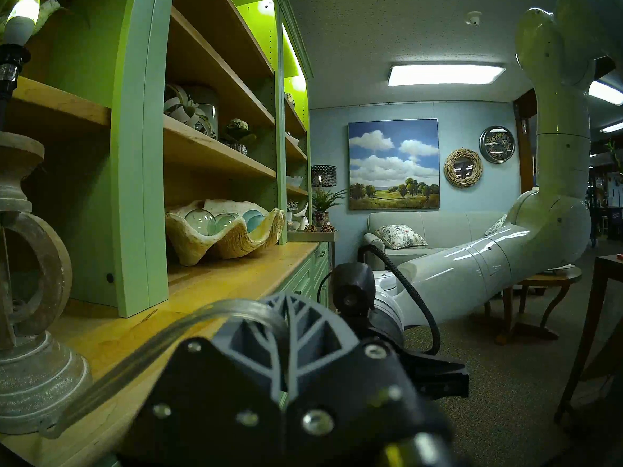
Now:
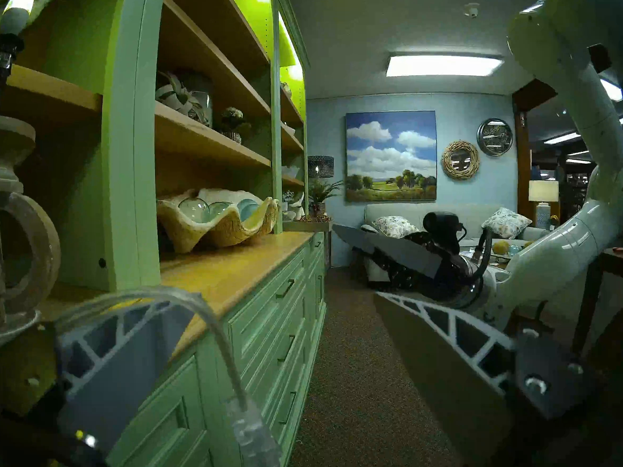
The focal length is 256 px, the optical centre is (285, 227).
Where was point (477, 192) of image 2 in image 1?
[479, 200]
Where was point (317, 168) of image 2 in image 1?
[320, 177]
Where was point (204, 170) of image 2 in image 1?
[209, 181]
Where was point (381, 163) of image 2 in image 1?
[384, 172]
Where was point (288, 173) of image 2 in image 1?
[292, 182]
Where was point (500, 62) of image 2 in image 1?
[502, 70]
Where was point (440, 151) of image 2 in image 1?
[442, 159]
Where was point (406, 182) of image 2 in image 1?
[409, 191]
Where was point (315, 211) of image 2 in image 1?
[319, 220]
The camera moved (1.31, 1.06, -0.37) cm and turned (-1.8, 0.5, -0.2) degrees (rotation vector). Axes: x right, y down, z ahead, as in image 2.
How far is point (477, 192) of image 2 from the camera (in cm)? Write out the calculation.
Match in image 1: (479, 200)
Lens distortion: too large to triangulate
Depth by eye ≈ 322.0 cm
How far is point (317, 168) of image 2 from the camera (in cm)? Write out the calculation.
Match in image 1: (320, 177)
Lens distortion: small
Corrected for the turn = (320, 177) rotated by (1.8, -0.5, 0.2) degrees = (318, 169)
Disparity in x = 318 - 317 = 1 px, too small to triangulate
Depth by eye ≈ 353.5 cm
